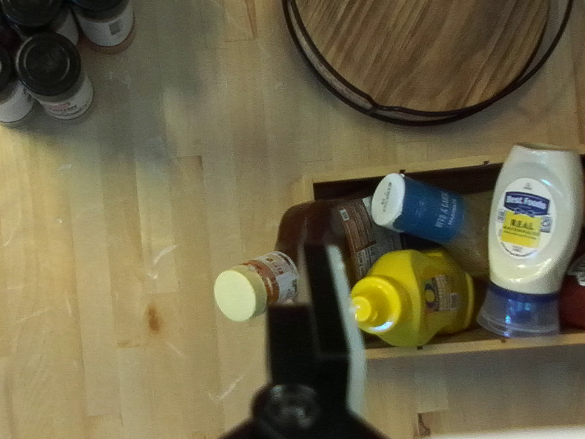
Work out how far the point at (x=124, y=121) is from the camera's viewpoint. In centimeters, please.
61.4 centimetres

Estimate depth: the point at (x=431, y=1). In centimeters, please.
63.7 centimetres

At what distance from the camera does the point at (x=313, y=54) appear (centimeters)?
62.2 centimetres

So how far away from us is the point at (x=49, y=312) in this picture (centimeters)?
59.5 centimetres

